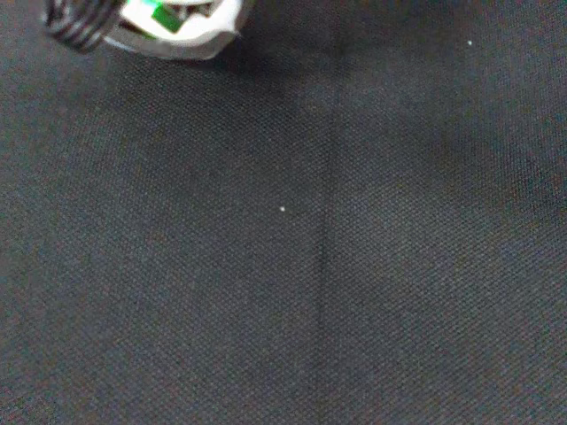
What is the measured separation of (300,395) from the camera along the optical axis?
100 millimetres

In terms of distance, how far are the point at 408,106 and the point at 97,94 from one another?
0.07 meters

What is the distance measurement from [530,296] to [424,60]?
2.33 inches

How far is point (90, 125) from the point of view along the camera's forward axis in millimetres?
117

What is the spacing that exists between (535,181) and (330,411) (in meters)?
0.07

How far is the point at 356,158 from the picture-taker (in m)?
0.12

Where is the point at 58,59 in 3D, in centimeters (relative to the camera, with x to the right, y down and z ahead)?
(-5.1, -3.4, 12.1)

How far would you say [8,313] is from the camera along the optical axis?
101mm

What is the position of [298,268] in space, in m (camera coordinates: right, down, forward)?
(0.002, 0.011, 0.108)

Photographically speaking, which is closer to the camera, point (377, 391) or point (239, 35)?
point (377, 391)

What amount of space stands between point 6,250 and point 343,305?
6.6cm

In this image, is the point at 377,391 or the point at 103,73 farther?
the point at 103,73

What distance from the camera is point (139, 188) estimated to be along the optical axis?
11.2cm

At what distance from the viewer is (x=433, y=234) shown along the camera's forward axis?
114 mm

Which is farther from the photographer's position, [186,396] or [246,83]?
[246,83]

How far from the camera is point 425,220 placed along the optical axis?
0.12 m

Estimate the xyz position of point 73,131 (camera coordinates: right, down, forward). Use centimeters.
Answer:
(-4.5, -1.7, 11.6)

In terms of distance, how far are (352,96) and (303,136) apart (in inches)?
0.62

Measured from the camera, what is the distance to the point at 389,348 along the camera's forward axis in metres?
0.10

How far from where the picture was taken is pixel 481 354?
105 millimetres

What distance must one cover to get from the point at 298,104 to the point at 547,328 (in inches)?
2.74
